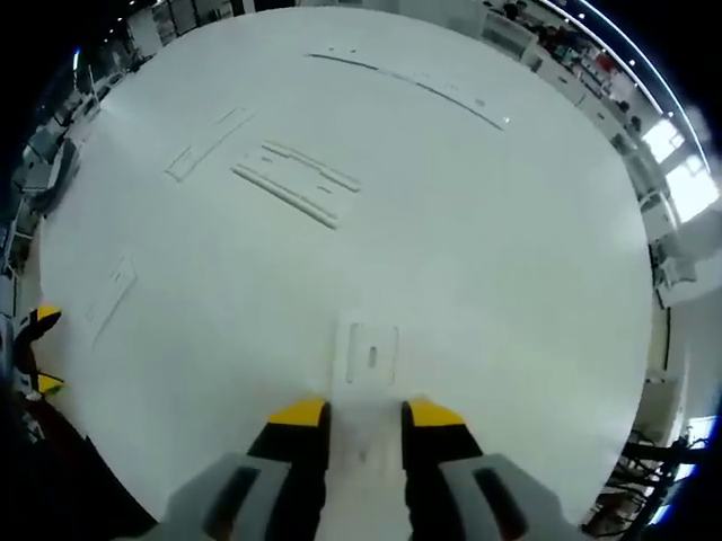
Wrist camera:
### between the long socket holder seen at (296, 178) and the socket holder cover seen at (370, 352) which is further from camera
Of the long socket holder seen at (296, 178) and the socket holder cover seen at (370, 352), the one with the larger depth is the long socket holder.

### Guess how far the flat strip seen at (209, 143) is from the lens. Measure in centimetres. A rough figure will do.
The flat strip seen at (209, 143) is at a depth of 16 centimetres.

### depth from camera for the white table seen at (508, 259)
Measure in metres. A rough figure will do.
The white table seen at (508, 259) sits 0.16 metres from the camera.

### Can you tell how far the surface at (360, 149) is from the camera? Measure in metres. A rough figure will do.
From the viewpoint of this photo, the surface at (360, 149) is 0.17 metres away.

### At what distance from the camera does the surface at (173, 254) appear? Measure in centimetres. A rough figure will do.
The camera is separated from the surface at (173, 254) by 14 centimetres.

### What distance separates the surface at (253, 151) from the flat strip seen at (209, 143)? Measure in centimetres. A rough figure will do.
The estimated distance from the flat strip seen at (209, 143) to the surface at (253, 151) is 6 centimetres.

